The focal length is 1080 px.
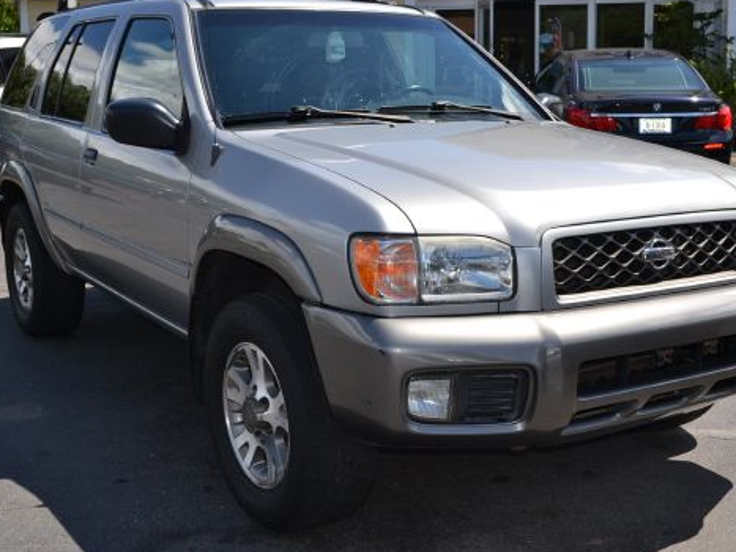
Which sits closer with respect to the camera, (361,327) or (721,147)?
(361,327)

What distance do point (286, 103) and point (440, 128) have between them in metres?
0.63

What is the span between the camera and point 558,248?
3.35 meters

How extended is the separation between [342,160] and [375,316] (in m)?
0.71

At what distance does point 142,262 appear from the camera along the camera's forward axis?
4664 mm

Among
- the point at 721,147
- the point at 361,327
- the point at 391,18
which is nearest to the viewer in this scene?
the point at 361,327

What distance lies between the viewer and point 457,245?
327 centimetres

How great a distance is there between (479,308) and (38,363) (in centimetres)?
348

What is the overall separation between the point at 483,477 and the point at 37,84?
3.41 meters

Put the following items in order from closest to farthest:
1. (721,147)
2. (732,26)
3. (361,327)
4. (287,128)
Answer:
(361,327), (287,128), (721,147), (732,26)

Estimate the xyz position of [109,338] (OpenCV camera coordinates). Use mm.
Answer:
(-1541, 371, 6460)

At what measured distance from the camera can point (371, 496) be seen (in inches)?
163

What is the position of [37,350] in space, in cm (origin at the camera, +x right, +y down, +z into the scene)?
(-190, 43, 622)

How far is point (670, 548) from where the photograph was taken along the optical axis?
3.71 meters

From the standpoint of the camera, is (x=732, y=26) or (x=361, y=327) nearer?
(x=361, y=327)

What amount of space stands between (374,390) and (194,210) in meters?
1.29

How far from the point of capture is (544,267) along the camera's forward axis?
3.29 metres

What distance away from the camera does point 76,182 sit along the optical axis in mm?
5258

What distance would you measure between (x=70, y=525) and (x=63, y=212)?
2082 mm

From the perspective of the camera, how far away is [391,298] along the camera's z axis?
10.7 ft

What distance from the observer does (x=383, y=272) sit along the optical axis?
10.7 ft

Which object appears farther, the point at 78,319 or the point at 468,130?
the point at 78,319

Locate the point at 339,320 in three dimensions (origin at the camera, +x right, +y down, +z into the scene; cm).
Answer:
(-9, 14, 327)
